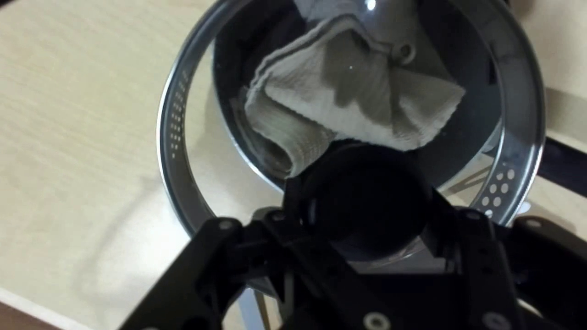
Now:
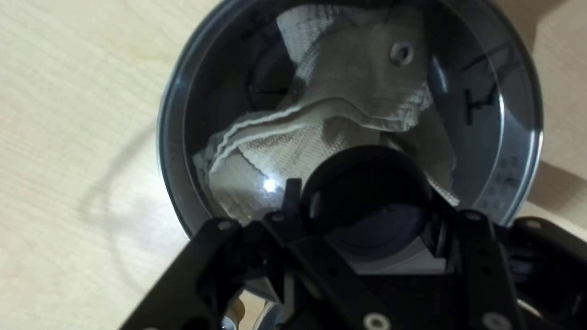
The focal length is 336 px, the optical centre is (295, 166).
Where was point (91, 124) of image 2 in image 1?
[129, 69]
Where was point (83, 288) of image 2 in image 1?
[110, 241]
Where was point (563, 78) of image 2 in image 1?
[545, 12]
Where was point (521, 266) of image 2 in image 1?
on the gripper
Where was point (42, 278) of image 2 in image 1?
[70, 231]
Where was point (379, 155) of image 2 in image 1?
moved
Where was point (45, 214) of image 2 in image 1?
[78, 161]
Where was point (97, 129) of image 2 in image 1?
[134, 73]
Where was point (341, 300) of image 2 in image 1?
on the gripper
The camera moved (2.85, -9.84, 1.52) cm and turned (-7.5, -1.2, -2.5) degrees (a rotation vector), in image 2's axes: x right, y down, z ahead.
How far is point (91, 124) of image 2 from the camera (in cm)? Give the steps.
Match in image 1: (129, 69)
Lens distortion: small
Corrected for the turn = (129, 69) rotated by (7.5, 1.2, 2.5) degrees = (135, 13)
Disparity in y = 13 − 124 = -111 px
Pixels from centre = 13 − 166 = -153 px
Depth = (focal length × move down − pixels from centre × move ahead) / disparity = (336 × (-9.84) − (-153) × 1.52) / (-111) = (-3306.24 − (-232.56)) / (-111) = -3073.68 / (-111) = 27.7 cm
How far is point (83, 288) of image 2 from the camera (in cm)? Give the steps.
Match in image 1: (110, 241)
Lens distortion: small
Corrected for the turn = (110, 241) rotated by (7.5, 1.2, 2.5) degrees = (120, 188)
Disparity in y = 188 − 288 = -100 px
Pixels from centre = 188 − 166 = 22 px
Depth = (focal length × move down − pixels from centre × move ahead) / disparity = (336 × (-9.84) − 22 × 1.52) / (-100) = (-3306.24 − 33.44) / (-100) = -3339.68 / (-100) = 33.4 cm
